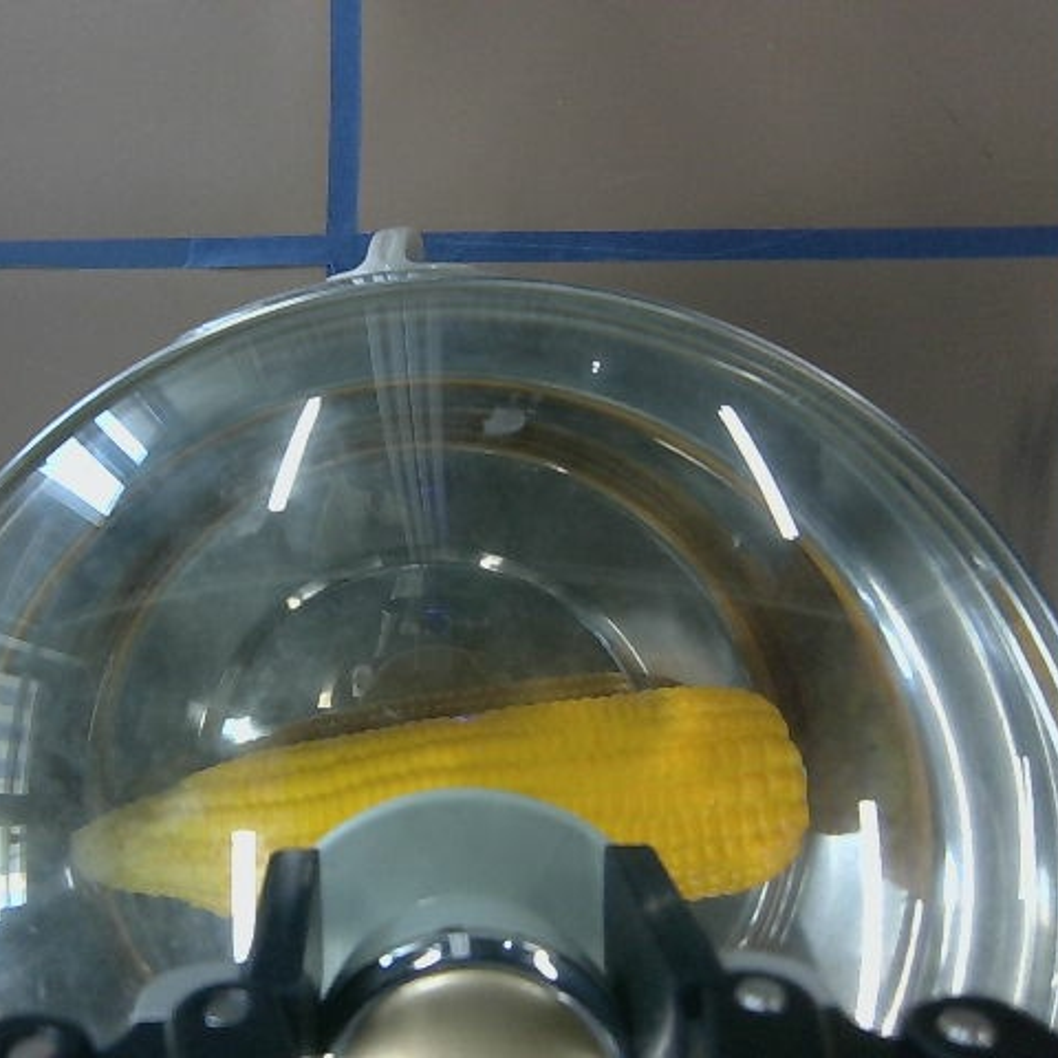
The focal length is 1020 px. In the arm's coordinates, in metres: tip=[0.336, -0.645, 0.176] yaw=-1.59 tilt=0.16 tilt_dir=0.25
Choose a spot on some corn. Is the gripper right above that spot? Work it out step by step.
Corn: at (691, 772)
Going straight down, the gripper lands at: (461, 904)
Gap right in the image ~ 0.055 m
Gap up in the image ~ 0.006 m
Image right, in the arm's axes = (cos(yaw), sin(yaw)) = (cos(-1.59), sin(-1.59)) = (-0.019, -1.000)
Image up, in the arm's axes = (-sin(yaw), cos(yaw)) = (1.000, -0.019)
Move = gap right * image right + gap up * image up = 0.055 * (-0.019, -1.000) + 0.006 * (1.000, -0.019) = (0.005, -0.055) m
New position = tip + move = (0.336, -0.645) + (0.005, -0.055) = (0.341, -0.700) m
Distance to move = sqrt(0.005**2 + (-0.055)**2) = 0.055 m
Lined up (within 0.02 m)? 0.055 >= 0.02, so no
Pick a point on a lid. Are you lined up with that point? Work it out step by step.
Lid: at (439, 494)
Going straight down, the gripper lands at: (461, 904)
Gap right in the image ~ -0.001 m
Gap up in the image ~ 0.074 m
Image right, in the arm's axes = (cos(yaw), sin(yaw)) = (cos(-1.59), sin(-1.59)) = (-0.019, -1.000)
Image up, in the arm's axes = (-sin(yaw), cos(yaw)) = (1.000, -0.019)
Move = gap right * image right + gap up * image up = -0.001 * (-0.019, -1.000) + 0.074 * (1.000, -0.019) = (0.074, 0.000) m
New position = tip + move = (0.336, -0.645) + (0.074, 0.000) = (0.410, -0.645) m
Distance to move = sqrt(0.074**2 + 0.000**2) = 0.074 m
Lined up (within 0.02 m)? 0.074 >= 0.02, so no
